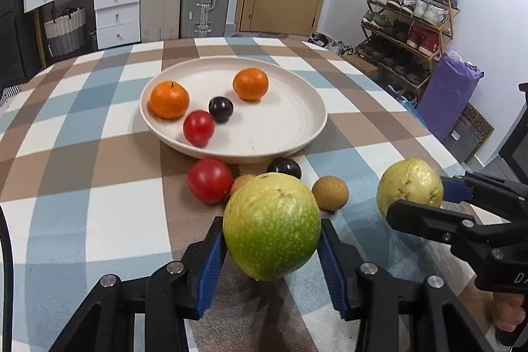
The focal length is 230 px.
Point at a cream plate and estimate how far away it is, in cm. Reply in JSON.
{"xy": [278, 122], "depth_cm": 29.4}
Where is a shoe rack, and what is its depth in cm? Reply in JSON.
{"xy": [407, 28], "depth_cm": 148.2}
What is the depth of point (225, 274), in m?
0.16
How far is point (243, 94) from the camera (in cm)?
31.1
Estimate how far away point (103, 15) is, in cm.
126.1
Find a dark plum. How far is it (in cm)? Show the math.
Position in the image: (221, 109)
Edge pixels: (213, 97), (228, 119)
Size in pixels = √((228 − 213)² + (119 − 97)²) = 27 px
Actual size ≈ 3.2 cm
Depth = focal length × actual size ÷ size in pixels = 230 × 3.2 ÷ 27 = 27.3 cm
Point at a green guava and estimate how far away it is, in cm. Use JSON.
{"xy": [272, 225], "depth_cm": 10.2}
